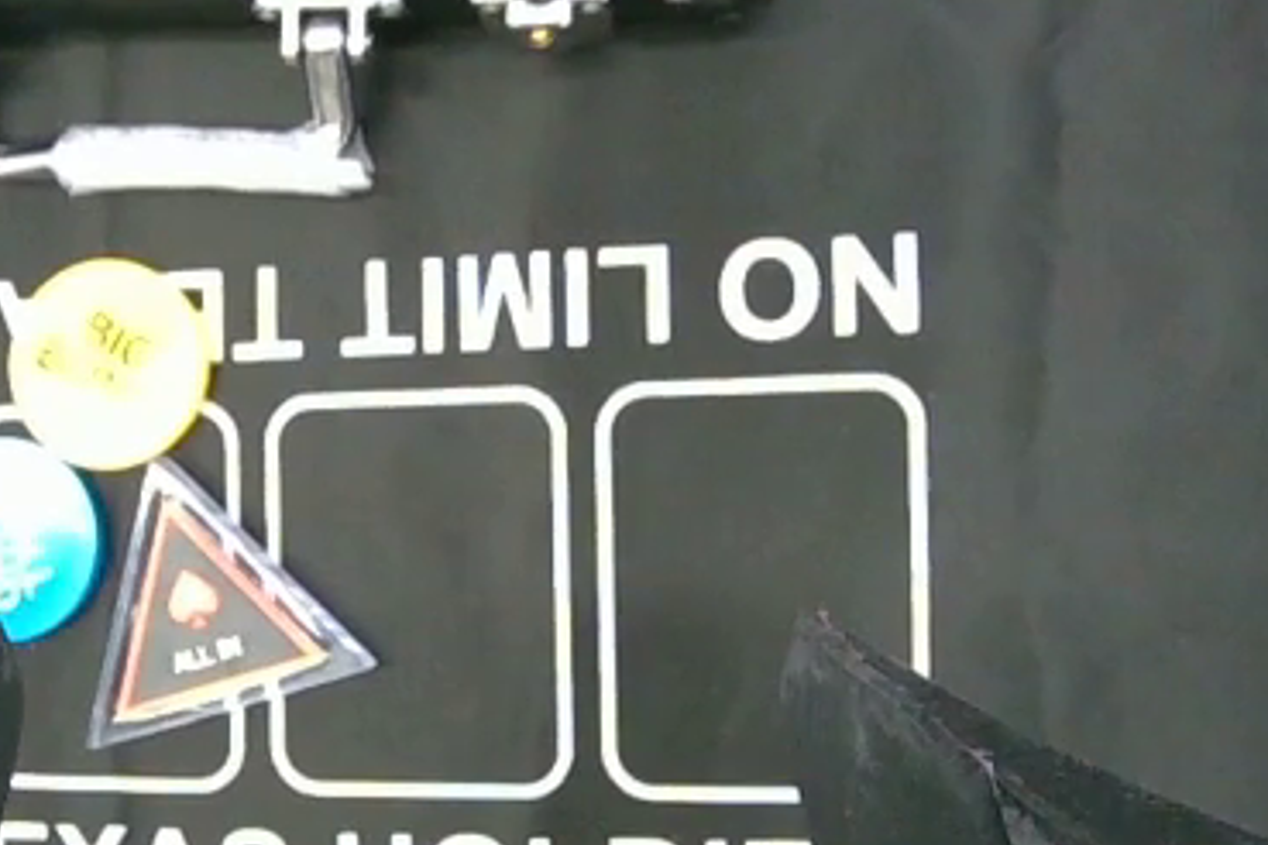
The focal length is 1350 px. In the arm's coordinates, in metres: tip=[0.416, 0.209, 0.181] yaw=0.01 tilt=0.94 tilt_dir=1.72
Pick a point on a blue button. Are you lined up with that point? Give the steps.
Blue button: at (5, 527)
Where the gripper would land, going straight down: (559, 606)
Error right in the picture ≈ -0.136 m
Error up in the picture ≈ 0.019 m
Picture right, in the arm's axes = (cos(yaw), sin(yaw)) = (cos(0.01), sin(0.01)) = (1.000, 0.010)
Picture up, in the arm's axes = (-sin(yaw), cos(yaw)) = (-0.010, 1.000)
Move = error right × picture right + error up × picture up = -0.136 × (1.000, 0.010) + 0.019 × (-0.010, 1.000) = (-0.136, 0.018) m
Target = tip + move = (0.416, 0.209) + (-0.136, 0.018) = (0.280, 0.227) m
Length of the move = √((-0.136)² + 0.018²) = 0.137 m
Lined up (within 0.02 m)? 0.137 ≥ 0.02, so no
